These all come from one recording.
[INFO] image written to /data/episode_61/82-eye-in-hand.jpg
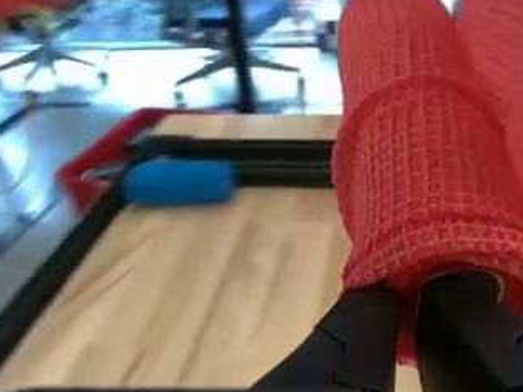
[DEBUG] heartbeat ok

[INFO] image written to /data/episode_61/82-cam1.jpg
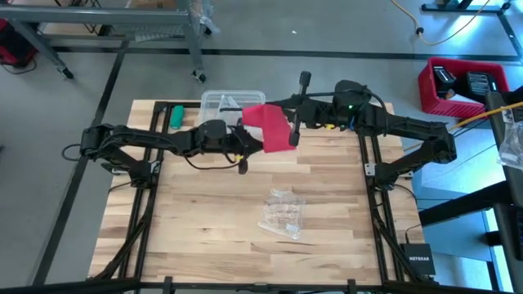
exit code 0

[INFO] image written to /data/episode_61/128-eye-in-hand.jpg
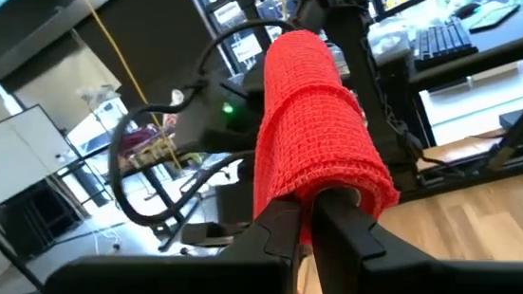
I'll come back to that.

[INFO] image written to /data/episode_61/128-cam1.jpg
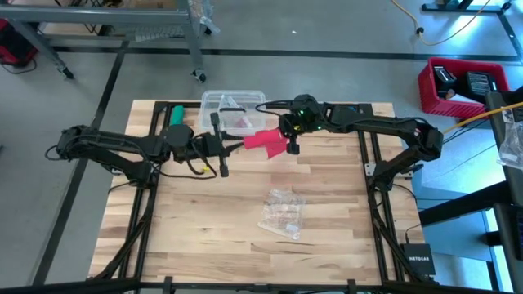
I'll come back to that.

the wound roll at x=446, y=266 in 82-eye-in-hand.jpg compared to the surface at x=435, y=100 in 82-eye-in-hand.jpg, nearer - the wound roll at x=446, y=266 in 82-eye-in-hand.jpg
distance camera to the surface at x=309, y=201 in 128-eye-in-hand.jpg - 9.2 cm
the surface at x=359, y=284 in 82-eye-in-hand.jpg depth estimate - 9.0 cm
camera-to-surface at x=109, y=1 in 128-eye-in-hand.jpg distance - 355.5 cm
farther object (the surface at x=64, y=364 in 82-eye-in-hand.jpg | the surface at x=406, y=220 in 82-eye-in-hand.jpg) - the surface at x=64, y=364 in 82-eye-in-hand.jpg
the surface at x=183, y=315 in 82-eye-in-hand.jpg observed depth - 45.9 cm
